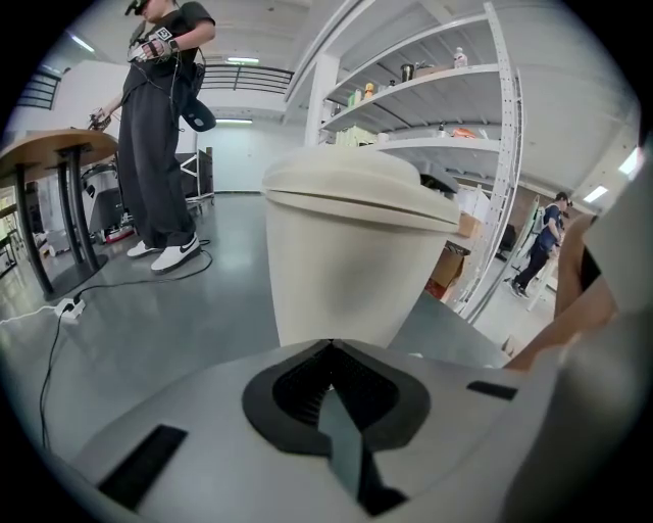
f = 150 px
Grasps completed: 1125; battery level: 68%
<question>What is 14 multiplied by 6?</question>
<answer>It is 84</answer>
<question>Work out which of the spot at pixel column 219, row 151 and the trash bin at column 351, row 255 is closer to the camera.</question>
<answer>The trash bin at column 351, row 255.</answer>
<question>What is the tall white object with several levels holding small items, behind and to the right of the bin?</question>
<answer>It is a metal shelving unit.</answer>
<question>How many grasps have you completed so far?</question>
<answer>I have completed 1125 grasps.</answer>
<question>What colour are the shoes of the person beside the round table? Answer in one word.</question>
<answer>White</answer>
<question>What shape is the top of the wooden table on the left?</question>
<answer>The table top is round.</answer>
